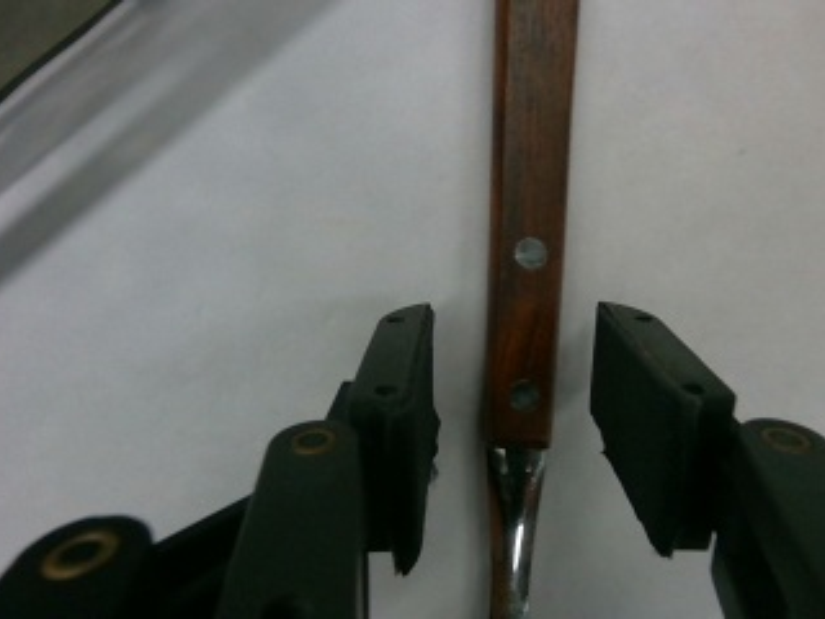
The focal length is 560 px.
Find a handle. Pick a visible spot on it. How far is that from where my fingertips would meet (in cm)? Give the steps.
Where the fingertips would meet: pixel (516, 347), depth ≈ 11.4 cm
Handle: pixel (529, 194), depth ≈ 10.5 cm
Ahead = object depth - fingertip depth = 10.5 - 11.4 = -0.9 cm
Right of the fingertips ≈ 0.2 cm
Down from the fingertips ≈ -2.9 cm
Distance = sqrt(ahead^2 + right^2 + down^2) = sqrt((-0.9)^2 + 0.2^2 + (-2.9)^2) = 3.0 cm
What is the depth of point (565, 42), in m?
0.105
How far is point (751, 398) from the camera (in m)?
0.119
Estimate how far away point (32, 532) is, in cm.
10.8
